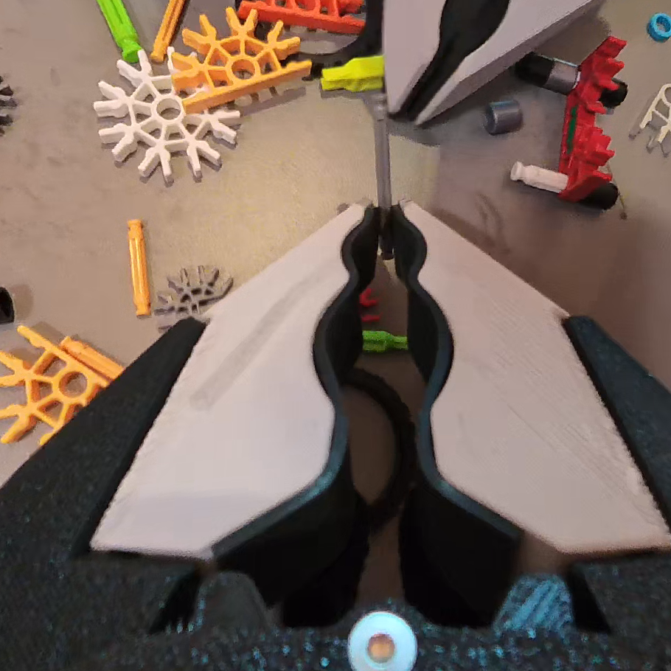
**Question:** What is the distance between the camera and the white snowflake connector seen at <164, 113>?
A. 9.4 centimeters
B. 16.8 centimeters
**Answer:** B

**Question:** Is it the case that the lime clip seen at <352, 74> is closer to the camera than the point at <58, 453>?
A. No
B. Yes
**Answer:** A

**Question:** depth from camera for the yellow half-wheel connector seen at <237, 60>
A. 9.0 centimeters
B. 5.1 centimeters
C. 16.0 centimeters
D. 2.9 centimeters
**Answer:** C

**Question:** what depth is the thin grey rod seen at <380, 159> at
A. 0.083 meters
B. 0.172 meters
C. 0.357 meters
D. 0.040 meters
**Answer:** B

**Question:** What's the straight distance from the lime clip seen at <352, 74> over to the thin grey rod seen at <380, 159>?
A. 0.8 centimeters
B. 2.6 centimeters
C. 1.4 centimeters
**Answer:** B

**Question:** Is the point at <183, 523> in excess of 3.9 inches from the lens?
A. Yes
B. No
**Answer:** B

